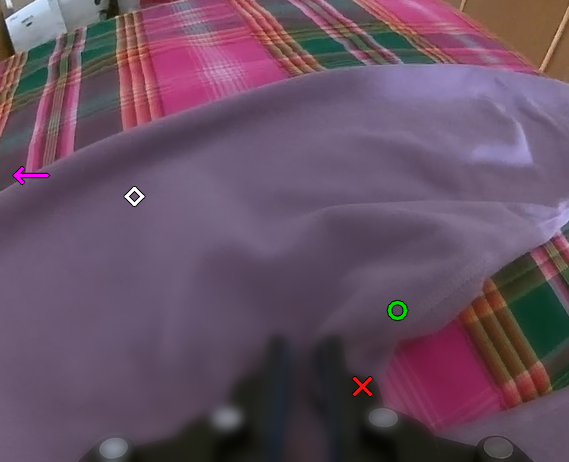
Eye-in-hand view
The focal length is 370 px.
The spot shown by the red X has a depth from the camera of 9cm.
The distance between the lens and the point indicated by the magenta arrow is 21cm.
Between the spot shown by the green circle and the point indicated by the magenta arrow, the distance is 25cm.
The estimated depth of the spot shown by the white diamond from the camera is 18cm.
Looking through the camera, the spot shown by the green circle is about 15cm away.
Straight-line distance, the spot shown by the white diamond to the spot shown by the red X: 15cm.
